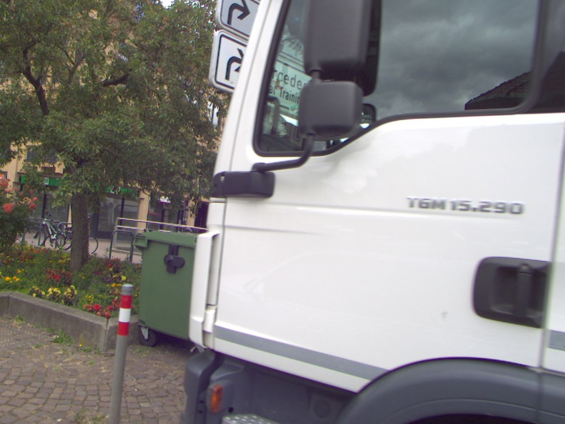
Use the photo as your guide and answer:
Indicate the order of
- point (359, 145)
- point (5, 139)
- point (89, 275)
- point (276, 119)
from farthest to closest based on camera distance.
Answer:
1. point (89, 275)
2. point (5, 139)
3. point (276, 119)
4. point (359, 145)

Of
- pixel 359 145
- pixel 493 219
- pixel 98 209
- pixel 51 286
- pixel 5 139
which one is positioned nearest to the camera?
pixel 493 219

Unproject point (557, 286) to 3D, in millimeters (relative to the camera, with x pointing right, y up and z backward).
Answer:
(713, -191, -1329)

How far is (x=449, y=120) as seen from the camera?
1.48 m

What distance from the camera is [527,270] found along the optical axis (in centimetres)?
148

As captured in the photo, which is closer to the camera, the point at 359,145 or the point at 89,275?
the point at 359,145

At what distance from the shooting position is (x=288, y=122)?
1.86m

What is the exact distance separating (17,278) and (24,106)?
2.45m

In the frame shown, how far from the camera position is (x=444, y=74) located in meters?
1.59

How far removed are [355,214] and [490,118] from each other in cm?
47

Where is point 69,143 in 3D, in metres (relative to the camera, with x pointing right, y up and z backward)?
(-2.51, 0.79, -5.23)

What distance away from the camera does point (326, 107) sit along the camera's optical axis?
1.47m

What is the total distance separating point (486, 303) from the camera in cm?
142

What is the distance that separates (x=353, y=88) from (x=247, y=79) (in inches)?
21.3

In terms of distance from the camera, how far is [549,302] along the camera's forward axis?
131 centimetres

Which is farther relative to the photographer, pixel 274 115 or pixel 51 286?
pixel 51 286

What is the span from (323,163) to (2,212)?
709cm

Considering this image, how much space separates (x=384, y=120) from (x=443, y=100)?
0.64ft

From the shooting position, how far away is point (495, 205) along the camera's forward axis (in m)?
1.46

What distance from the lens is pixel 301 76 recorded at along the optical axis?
1.71 m

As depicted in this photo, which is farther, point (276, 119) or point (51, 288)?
point (51, 288)

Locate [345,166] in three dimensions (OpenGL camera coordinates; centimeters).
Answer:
(20, 15, -162)

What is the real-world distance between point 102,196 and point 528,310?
467 inches
